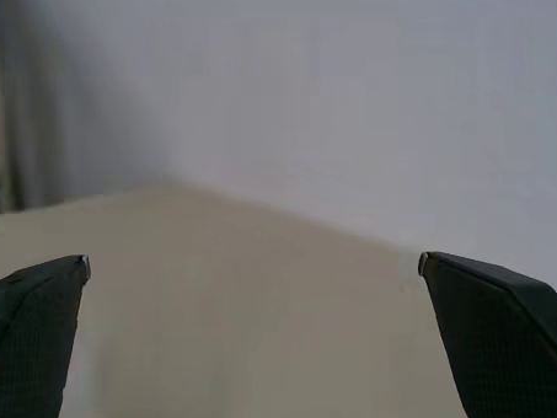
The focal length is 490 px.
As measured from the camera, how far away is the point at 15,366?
0.065 m

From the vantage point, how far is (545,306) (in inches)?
2.92

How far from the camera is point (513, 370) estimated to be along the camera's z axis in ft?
0.240

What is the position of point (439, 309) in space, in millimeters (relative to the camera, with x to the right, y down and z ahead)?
(32, 20, 99)

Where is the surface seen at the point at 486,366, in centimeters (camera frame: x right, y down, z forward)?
(3.3, 2.6, 8.0)

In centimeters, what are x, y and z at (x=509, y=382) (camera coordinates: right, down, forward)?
(3.4, 2.6, 7.4)

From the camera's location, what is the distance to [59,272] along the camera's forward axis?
87 mm

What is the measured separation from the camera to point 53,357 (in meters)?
0.080

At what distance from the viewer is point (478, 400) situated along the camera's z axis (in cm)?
8.1

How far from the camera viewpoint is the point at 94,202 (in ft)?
2.680

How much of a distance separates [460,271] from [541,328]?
0.075 ft

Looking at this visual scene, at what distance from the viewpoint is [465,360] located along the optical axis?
0.087m

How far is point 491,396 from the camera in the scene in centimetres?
7.8
